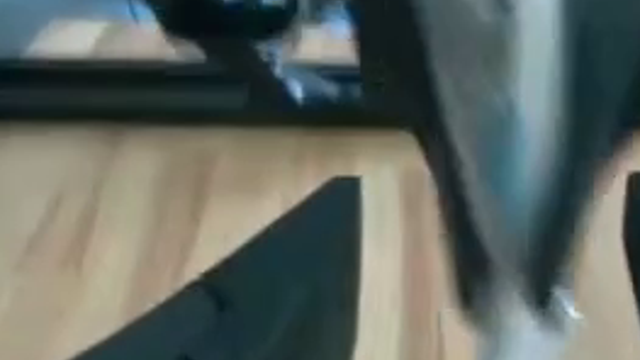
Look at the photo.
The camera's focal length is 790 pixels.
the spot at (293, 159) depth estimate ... 53 centimeters
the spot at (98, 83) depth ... 58 centimeters
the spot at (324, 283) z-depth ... 8 centimeters
